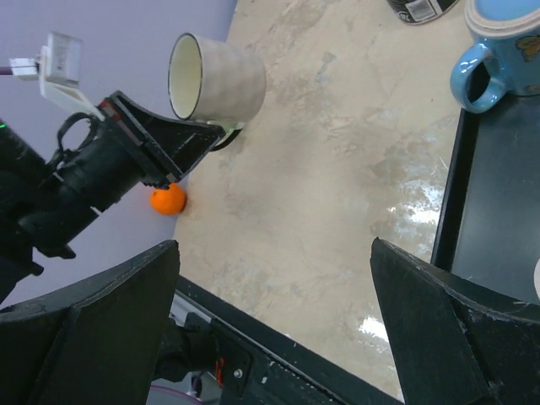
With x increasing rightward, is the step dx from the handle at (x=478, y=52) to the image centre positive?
no

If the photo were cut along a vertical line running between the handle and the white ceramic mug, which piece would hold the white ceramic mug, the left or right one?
left

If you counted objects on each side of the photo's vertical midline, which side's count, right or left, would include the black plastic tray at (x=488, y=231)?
right

